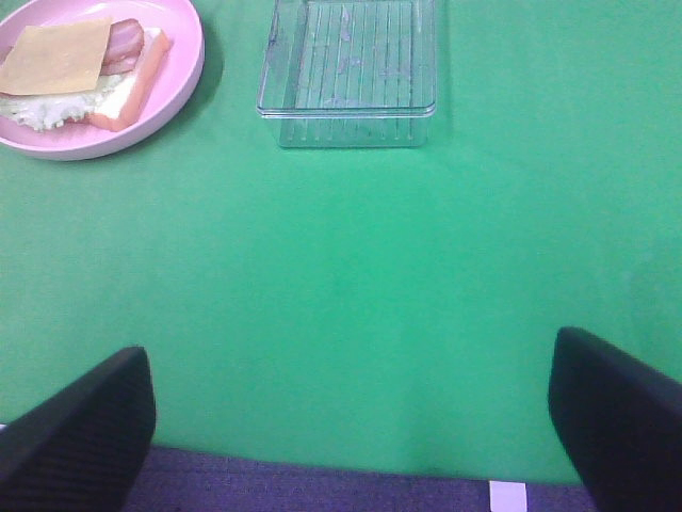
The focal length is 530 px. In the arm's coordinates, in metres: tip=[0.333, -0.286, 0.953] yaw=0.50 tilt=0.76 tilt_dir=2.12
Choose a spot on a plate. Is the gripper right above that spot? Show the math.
Plate: at (77, 141)
Going straight down, the gripper lands at: (347, 428)
Offset right in the image: about -0.218 m
Offset up in the image: about 0.224 m
Image right, in the arm's axes = (cos(yaw), sin(yaw)) = (cos(0.50), sin(0.50)) = (0.878, 0.479)
Image up, in the arm's axes = (-sin(yaw), cos(yaw)) = (-0.479, 0.878)
Move = offset right * image right + offset up * image up = -0.218 * (0.878, 0.479) + 0.224 * (-0.479, 0.878) = (-0.299, 0.092) m
Target = tip + move = (0.333, -0.286) + (-0.299, 0.092) = (0.034, -0.194) m
Length of the move = sqrt((-0.299)^2 + 0.092^2) = 0.313 m
Lined up (within 0.02 m)? 0.313 >= 0.02, so no
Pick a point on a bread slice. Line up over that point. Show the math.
Bread slice: at (117, 112)
Going straight down, the gripper lands at: (347, 428)
Offset right in the image: about -0.182 m
Offset up in the image: about 0.242 m
Image right, in the arm's axes = (cos(yaw), sin(yaw)) = (cos(0.50), sin(0.50)) = (0.878, 0.479)
Image up, in the arm's axes = (-sin(yaw), cos(yaw)) = (-0.479, 0.878)
Move = offset right * image right + offset up * image up = -0.182 * (0.878, 0.479) + 0.242 * (-0.479, 0.878) = (-0.276, 0.125) m
Target = tip + move = (0.333, -0.286) + (-0.276, 0.125) = (0.057, -0.161) m
Length of the move = sqrt((-0.276)^2 + 0.125^2) = 0.303 m
Lined up to begin with (within 0.02 m)? 0.303 >= 0.02, so no
